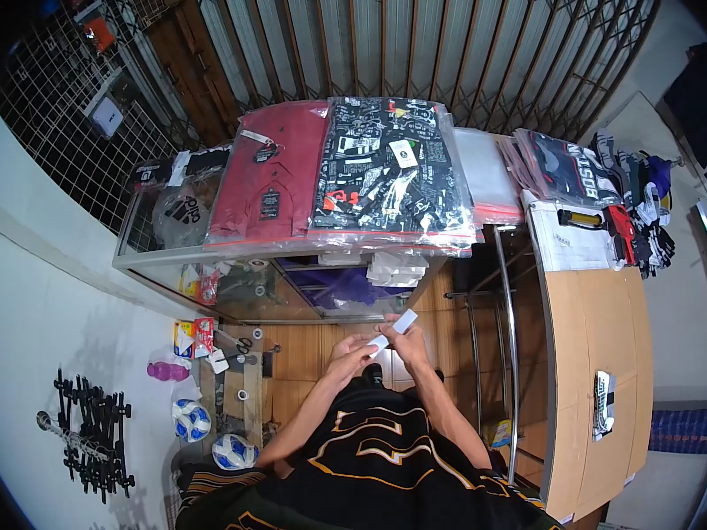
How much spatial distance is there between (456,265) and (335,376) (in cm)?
125.7

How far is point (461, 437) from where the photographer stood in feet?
1.264

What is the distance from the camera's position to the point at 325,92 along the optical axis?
1.512 metres

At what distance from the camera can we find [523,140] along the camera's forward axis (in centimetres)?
69.1

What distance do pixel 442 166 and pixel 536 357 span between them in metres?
1.430

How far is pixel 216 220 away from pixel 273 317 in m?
1.104

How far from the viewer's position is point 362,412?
46.2 centimetres

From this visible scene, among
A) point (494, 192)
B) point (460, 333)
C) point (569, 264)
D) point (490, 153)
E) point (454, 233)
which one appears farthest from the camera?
point (460, 333)

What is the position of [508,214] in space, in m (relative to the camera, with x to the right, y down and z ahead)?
(0.469, -0.157, 0.721)

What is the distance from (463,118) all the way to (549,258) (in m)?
1.476

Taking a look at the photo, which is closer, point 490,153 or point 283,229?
point 283,229

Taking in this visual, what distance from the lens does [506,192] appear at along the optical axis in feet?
2.502

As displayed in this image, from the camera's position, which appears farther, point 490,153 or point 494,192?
point 490,153

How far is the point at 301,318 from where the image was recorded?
1516 millimetres

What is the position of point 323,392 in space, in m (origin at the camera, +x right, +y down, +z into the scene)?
(-0.059, 0.246, 0.484)

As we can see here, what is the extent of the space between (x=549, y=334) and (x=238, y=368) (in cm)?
138.0

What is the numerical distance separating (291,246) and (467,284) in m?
1.296

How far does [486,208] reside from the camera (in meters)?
0.730

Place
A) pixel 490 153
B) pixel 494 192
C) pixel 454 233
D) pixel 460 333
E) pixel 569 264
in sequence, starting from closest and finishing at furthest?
1. pixel 454 233
2. pixel 569 264
3. pixel 494 192
4. pixel 490 153
5. pixel 460 333

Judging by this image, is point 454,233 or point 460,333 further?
point 460,333

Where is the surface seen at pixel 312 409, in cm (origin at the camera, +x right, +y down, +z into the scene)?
(-8.1, 27.5, 46.4)

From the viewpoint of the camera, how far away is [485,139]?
882mm

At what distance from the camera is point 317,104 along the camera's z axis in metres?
0.582
